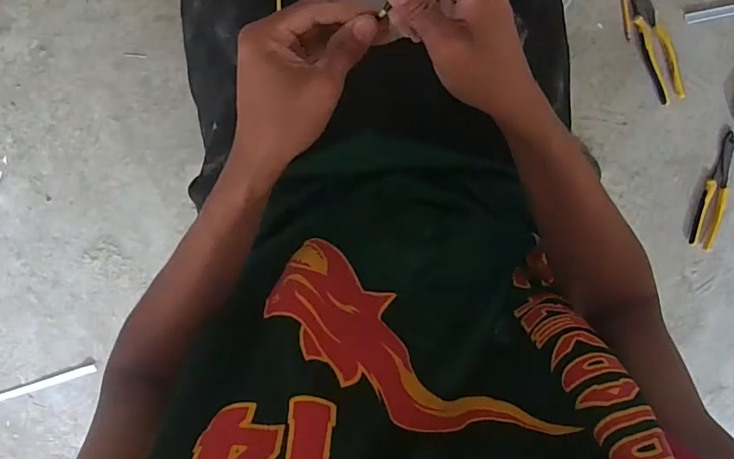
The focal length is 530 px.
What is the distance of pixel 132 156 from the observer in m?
0.814

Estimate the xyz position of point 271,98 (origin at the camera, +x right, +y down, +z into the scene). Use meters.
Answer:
(-0.056, -0.078, 0.307)

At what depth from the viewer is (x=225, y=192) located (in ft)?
1.107

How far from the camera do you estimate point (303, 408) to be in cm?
26.4

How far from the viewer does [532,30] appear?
498mm

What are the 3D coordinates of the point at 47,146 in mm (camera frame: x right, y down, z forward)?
(-564, -134, 815)

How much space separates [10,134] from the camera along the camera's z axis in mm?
811

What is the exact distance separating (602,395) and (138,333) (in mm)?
315

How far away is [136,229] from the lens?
2.774 ft

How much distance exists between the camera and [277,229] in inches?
17.49

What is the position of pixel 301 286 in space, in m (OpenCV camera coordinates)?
(-0.044, 0.040, 0.367)

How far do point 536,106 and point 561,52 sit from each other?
25.9cm

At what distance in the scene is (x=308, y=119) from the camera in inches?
12.42

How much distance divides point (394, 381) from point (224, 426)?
0.380 ft

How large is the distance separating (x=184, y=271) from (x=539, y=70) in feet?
1.243

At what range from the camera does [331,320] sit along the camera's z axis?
0.357 metres
